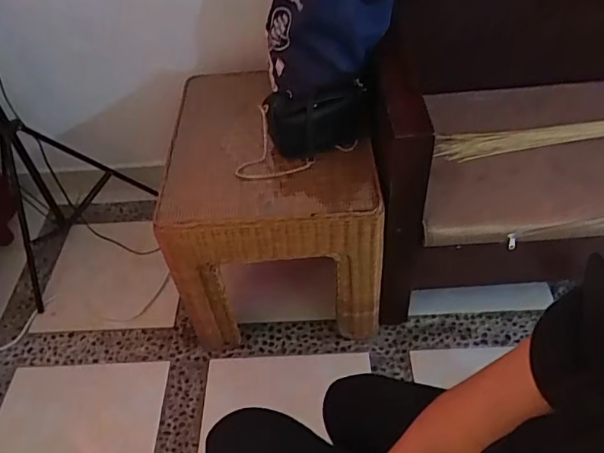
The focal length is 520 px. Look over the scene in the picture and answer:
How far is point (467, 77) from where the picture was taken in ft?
4.182

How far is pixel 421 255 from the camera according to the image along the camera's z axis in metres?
1.089

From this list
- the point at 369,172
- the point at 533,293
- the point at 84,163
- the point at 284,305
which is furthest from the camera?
the point at 84,163

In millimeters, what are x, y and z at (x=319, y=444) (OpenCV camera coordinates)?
(22, 282, 666)

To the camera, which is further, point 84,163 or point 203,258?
point 84,163

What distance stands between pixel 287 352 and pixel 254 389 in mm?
120

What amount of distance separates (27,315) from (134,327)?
0.321 metres

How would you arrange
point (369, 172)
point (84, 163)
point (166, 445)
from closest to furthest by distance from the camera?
point (369, 172), point (166, 445), point (84, 163)

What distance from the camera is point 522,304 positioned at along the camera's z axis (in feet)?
4.246

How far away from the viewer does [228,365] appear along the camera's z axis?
4.156ft

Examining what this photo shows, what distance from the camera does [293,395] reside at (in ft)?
4.048

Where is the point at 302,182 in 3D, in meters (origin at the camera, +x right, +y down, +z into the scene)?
(0.001, -0.089, 1.032)

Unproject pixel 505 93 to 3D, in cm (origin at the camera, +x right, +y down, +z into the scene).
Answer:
(52.0, -33.9, 131.7)

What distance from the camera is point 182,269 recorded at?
1.055 meters

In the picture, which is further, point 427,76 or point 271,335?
point 271,335

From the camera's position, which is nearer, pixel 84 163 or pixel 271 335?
pixel 271 335

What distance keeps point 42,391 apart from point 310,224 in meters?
0.855

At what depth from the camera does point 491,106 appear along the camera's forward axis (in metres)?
1.313

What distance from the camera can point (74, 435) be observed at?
1.375m

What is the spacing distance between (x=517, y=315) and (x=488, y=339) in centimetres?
10.3

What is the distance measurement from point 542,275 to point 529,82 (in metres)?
0.559

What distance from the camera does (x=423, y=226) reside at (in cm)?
103.5

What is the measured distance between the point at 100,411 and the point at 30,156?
745 millimetres
